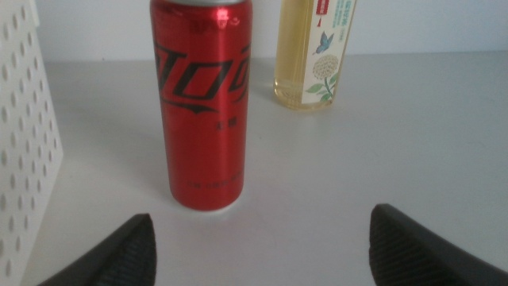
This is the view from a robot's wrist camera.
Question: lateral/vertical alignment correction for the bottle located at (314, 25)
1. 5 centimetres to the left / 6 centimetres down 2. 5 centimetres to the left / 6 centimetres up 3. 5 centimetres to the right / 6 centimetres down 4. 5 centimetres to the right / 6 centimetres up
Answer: 4

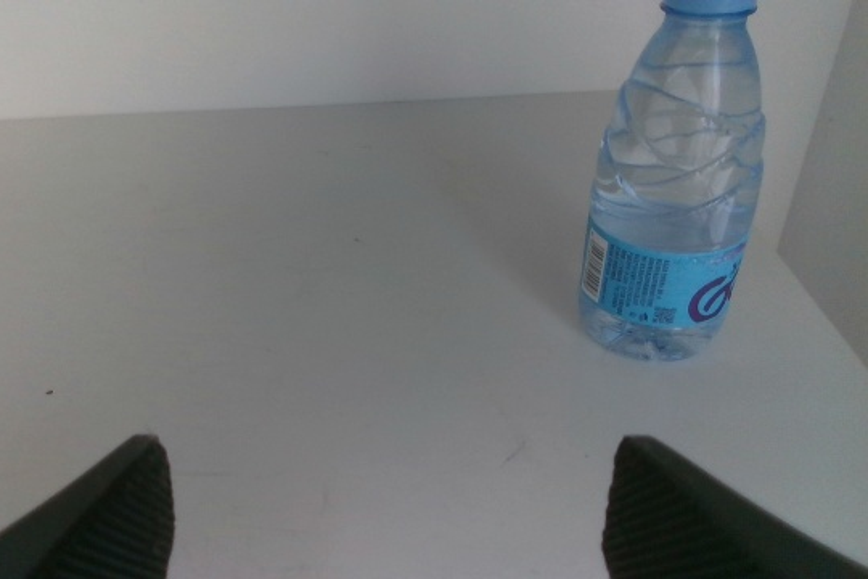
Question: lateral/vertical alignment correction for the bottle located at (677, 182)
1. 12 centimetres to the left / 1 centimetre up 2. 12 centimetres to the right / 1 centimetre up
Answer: 2

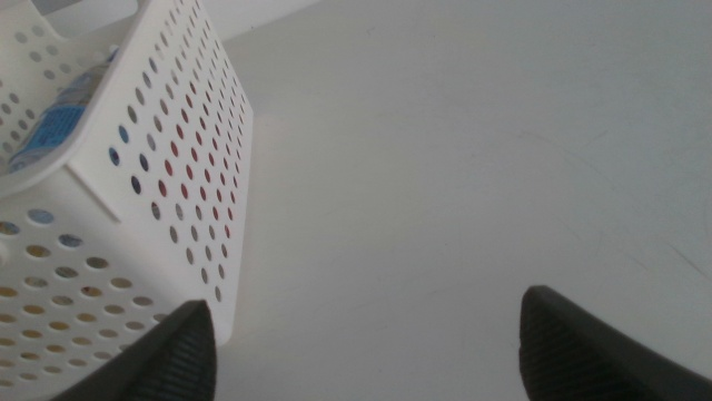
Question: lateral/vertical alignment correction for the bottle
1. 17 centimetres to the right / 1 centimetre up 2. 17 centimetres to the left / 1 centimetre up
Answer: 2

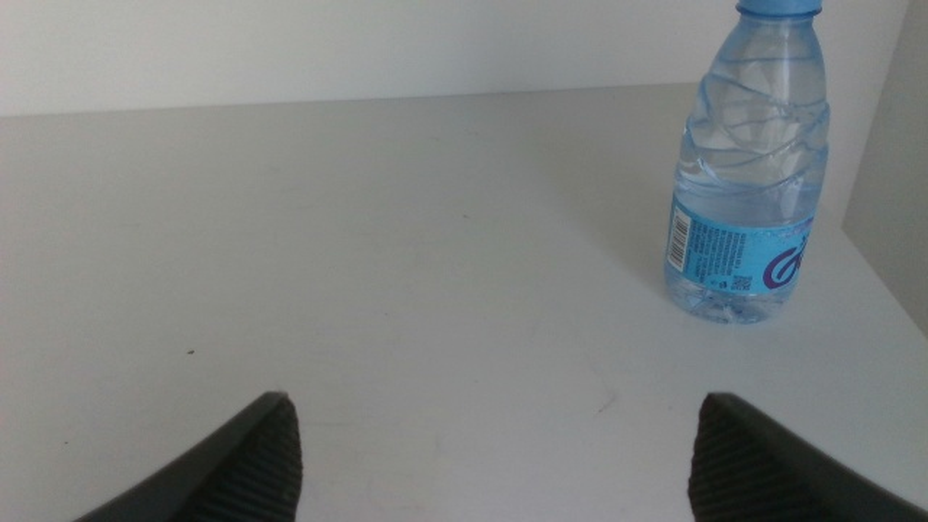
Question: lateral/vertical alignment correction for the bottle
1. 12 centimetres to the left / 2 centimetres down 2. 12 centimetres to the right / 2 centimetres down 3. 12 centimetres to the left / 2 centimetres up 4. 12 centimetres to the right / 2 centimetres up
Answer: 4

